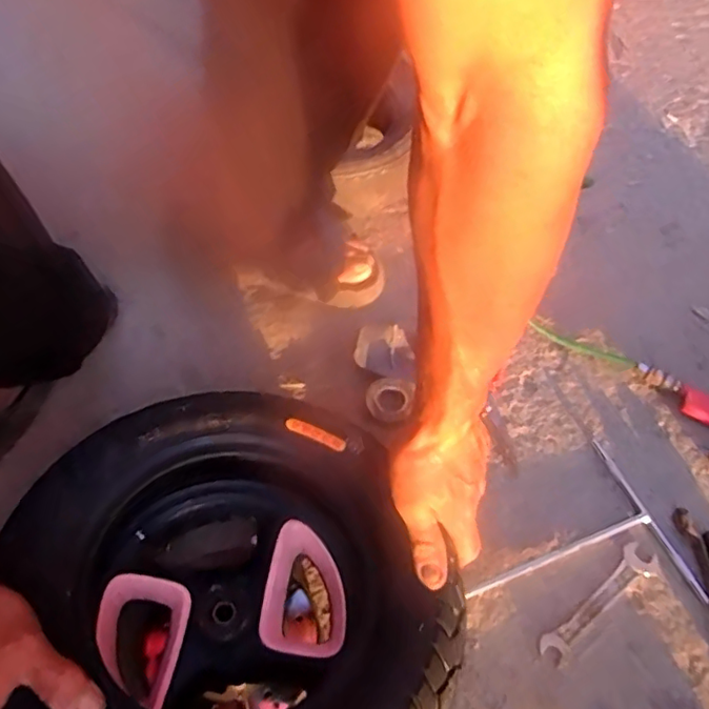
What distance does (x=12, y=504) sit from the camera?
1.970ft

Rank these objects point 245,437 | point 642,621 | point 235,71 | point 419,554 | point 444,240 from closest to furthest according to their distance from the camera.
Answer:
point 444,240 → point 419,554 → point 245,437 → point 642,621 → point 235,71

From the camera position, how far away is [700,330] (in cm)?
82.7

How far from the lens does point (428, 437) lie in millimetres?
441

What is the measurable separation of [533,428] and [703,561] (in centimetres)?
20.6

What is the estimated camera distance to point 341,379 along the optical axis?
709mm

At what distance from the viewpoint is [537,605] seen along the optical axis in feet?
1.925

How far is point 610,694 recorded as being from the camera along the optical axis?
1.780 feet

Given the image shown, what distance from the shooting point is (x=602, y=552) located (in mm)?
621

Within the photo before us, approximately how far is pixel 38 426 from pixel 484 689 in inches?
19.90

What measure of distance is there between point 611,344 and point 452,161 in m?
0.581

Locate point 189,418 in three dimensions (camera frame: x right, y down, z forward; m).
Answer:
(-0.140, 0.054, 0.529)

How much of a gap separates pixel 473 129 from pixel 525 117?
0.083 ft

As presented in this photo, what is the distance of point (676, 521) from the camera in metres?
0.642

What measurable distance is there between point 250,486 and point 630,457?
42.1cm

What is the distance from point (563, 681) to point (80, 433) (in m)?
0.532

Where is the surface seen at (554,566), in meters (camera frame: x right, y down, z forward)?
(0.196, 0.207, 0.608)

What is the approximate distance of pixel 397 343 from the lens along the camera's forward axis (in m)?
0.756

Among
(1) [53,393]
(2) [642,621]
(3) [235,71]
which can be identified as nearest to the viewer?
(2) [642,621]

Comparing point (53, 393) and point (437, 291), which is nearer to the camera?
point (437, 291)

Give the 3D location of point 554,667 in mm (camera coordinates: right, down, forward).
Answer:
(178, 278, 553)

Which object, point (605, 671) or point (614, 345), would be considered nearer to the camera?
point (605, 671)
